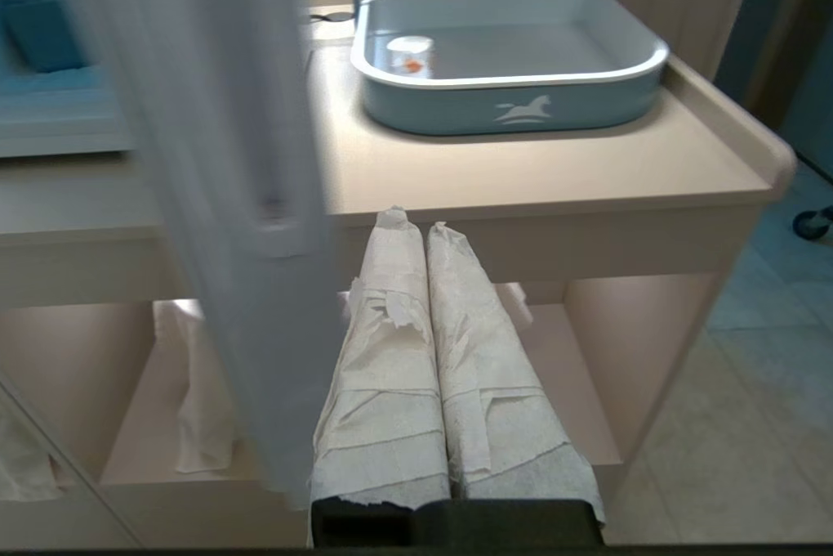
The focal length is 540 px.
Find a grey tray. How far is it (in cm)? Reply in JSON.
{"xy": [505, 80], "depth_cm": 53.2}
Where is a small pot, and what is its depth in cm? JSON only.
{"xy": [411, 56], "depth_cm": 58.7}
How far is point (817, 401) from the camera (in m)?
1.328
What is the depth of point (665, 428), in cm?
128.4
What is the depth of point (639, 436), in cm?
75.7
